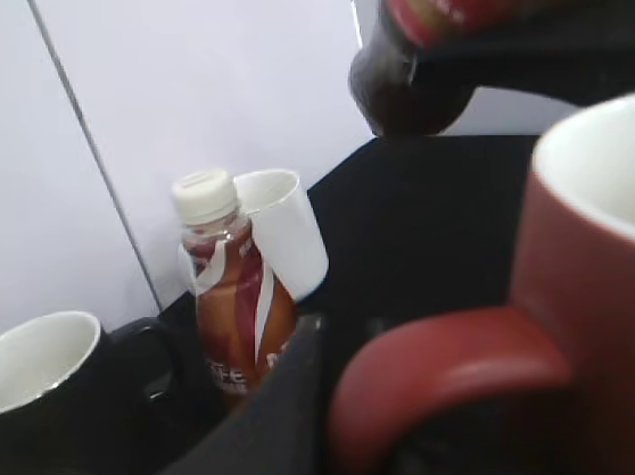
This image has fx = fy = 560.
Looking through the camera, the spot at pixel (245, 313) is about 293 millimeters away.
Looking through the camera, the spot at pixel (123, 84) is about 427 millimeters away.
Looking through the camera, the Nescafe bottle near (231, 283) is about 288 millimeters away.
Looking through the camera, the black mug near (36, 380) is about 337 millimeters away.
Looking through the camera, the spot at pixel (30, 13) is about 369 millimeters away.
Looking through the camera, the spot at pixel (288, 49) is about 576 millimeters away.
The spot at pixel (273, 46) appears at a camera distance of 557 millimeters.
The depth of the spot at pixel (427, 152) exceeds that of the spot at pixel (277, 256) by 216 millimeters.
